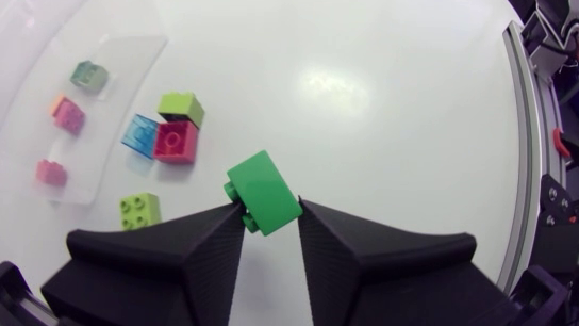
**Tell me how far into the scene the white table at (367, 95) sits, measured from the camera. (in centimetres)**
21.4 centimetres.

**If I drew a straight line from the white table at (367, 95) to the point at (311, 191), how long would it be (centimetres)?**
10.6 centimetres.

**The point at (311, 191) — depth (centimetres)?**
19.0 centimetres.

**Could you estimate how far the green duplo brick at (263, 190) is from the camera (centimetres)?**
9.2 centimetres.

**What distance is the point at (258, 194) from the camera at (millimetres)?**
91 millimetres.

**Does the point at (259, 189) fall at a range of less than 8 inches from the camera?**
Yep.

